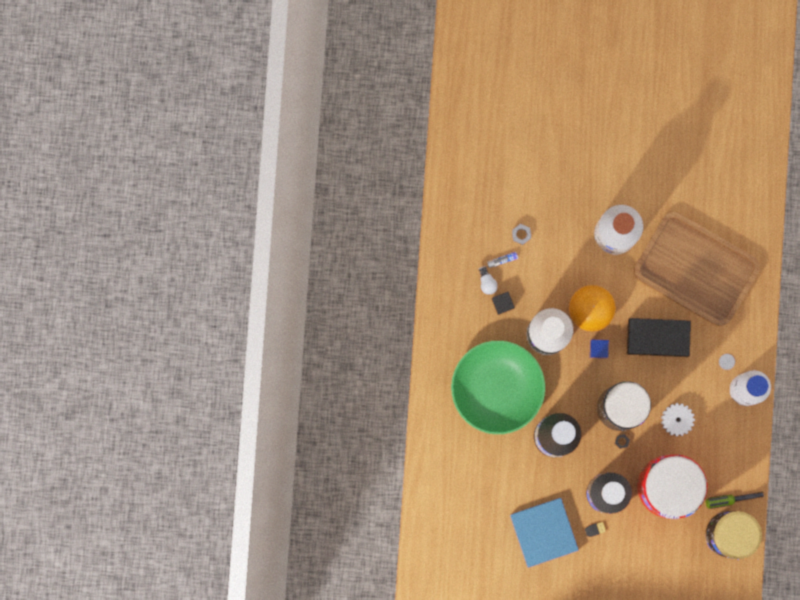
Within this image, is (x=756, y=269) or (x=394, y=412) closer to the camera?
(x=756, y=269)

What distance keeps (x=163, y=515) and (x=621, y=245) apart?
4.203 ft

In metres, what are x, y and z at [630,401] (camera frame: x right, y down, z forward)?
(0.319, 0.140, 3.771)

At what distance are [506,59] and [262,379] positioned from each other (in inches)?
27.68

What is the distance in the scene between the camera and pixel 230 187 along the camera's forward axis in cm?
482.3

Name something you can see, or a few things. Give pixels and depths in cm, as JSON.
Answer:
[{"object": "block", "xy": [599, 348], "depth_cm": 390.1}, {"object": "box", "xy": [658, 337], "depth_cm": 389.4}]

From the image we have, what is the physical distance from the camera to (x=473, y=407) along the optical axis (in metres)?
3.91

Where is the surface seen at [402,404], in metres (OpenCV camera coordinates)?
(0.004, 0.184, 4.795)

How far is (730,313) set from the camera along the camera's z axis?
3.92 metres

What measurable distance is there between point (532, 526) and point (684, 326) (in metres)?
0.36

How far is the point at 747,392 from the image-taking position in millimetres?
3806

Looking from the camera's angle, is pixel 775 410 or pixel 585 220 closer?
pixel 585 220

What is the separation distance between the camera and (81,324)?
480.5 centimetres

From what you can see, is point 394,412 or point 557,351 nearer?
point 557,351

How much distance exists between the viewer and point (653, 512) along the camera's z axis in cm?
386.0

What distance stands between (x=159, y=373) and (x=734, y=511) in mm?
1334

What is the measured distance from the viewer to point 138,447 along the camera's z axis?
4790 millimetres

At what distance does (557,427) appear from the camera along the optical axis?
12.097 feet
